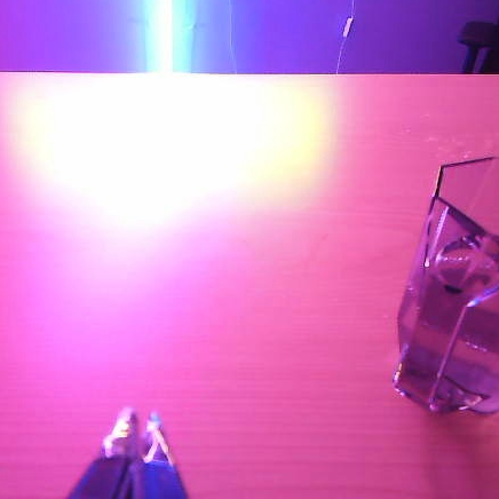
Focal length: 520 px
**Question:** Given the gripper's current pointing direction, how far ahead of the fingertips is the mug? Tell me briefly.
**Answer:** About 93 millimetres along the axis.

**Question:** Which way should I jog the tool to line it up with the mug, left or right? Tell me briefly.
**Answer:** Right, I think.

